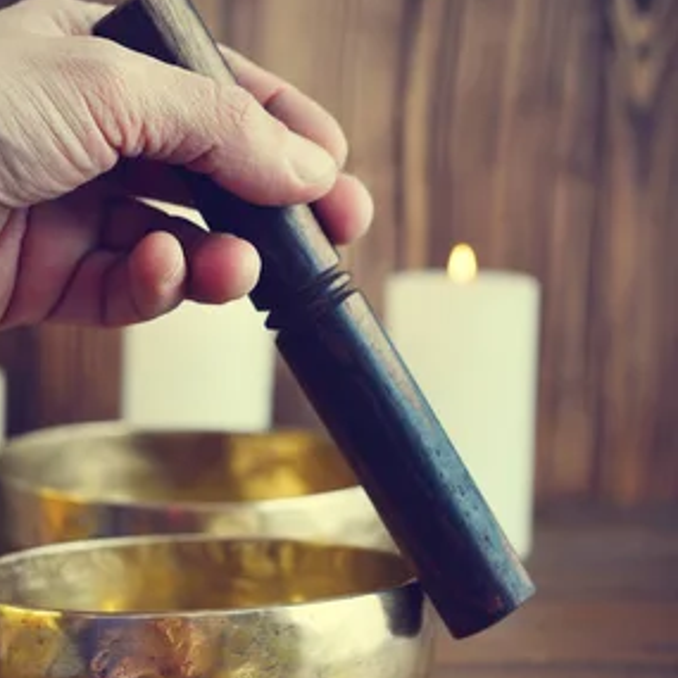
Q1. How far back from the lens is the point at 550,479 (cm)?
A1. 119 cm.

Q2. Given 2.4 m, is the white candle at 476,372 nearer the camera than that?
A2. Yes.

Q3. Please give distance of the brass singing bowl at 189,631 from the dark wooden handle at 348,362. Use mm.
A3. 99 mm.

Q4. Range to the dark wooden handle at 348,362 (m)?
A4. 0.78 m.

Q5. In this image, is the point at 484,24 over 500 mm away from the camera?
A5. Yes.

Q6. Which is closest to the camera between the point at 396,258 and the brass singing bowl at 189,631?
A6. The brass singing bowl at 189,631.

